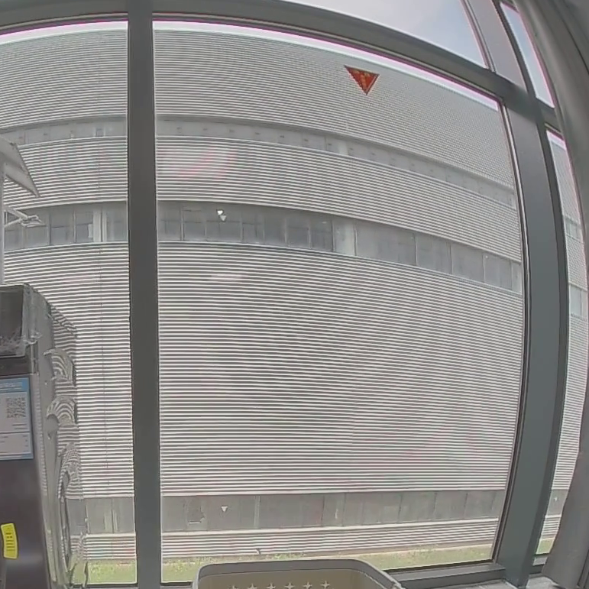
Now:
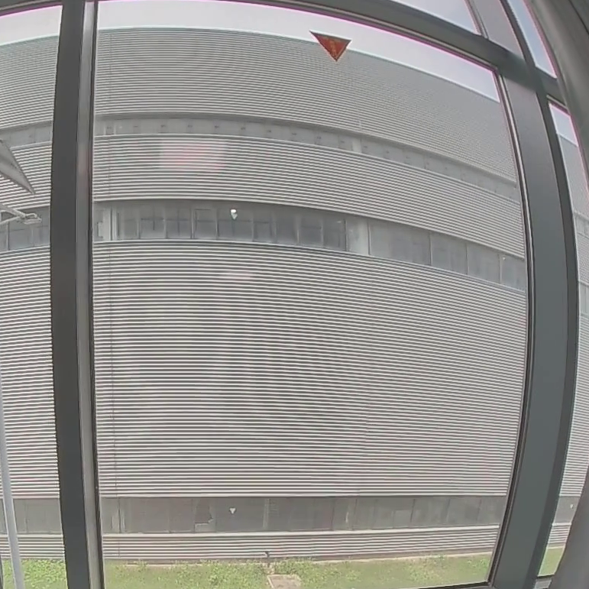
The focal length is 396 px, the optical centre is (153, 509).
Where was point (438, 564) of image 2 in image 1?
[449, 542]
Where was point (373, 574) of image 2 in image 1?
[395, 552]
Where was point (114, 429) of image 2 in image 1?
[179, 423]
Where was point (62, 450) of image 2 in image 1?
[138, 441]
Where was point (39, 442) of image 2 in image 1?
[110, 435]
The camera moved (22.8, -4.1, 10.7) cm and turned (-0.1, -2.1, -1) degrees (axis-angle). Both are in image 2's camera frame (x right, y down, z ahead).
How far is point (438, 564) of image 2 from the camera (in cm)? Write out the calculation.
Same point in image 1: (449, 542)
Lens distortion: too large to triangulate
Depth: about 121.4 cm
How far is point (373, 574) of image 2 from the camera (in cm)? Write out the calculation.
Same point in image 1: (395, 552)
Lens distortion: too large to triangulate
Depth: about 122.3 cm
